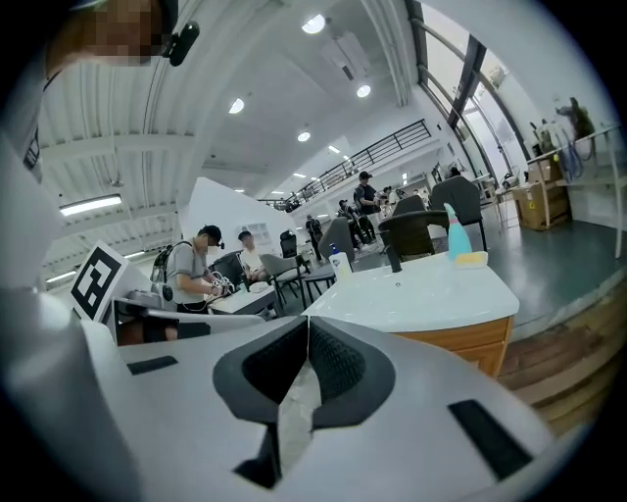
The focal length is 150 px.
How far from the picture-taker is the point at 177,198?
7.704 feet

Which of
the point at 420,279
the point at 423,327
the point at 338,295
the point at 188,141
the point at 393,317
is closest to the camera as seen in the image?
the point at 423,327

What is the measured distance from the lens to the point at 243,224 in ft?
13.03

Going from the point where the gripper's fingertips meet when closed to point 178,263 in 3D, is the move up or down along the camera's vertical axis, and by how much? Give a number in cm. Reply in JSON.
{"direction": "down", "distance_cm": 9.9}

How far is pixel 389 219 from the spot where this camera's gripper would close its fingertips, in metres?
0.84

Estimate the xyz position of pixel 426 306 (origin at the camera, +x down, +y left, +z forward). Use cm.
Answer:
(14.8, -28.2, 29.0)

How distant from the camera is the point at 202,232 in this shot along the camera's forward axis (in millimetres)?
1183

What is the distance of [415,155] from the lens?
4171 mm

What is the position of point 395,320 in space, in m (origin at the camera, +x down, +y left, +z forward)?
(0.175, -0.198, 0.297)

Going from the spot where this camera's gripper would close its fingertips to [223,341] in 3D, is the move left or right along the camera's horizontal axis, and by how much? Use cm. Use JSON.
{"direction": "left", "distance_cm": 3.6}

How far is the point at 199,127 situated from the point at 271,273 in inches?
78.31

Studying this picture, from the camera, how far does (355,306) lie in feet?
1.49

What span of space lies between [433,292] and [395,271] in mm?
239

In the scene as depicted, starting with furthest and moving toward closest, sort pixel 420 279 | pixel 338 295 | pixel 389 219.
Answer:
pixel 389 219 > pixel 338 295 > pixel 420 279

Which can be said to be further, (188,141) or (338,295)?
(188,141)

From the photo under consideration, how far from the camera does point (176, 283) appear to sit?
1009 millimetres

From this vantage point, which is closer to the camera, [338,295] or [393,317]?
[393,317]

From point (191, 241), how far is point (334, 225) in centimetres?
131.0

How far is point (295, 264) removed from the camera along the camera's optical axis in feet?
5.38

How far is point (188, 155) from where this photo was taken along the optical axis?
1.54 metres

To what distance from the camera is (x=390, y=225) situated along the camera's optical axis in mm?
803

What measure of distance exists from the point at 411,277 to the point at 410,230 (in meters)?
0.38

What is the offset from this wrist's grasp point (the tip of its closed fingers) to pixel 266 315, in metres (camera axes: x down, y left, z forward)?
(0.832, 0.547, 1.624)

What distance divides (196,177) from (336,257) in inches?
102.63

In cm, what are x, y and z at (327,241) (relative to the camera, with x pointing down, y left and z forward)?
(-2.7, -12.1, 104.8)

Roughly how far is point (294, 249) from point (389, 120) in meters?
6.07
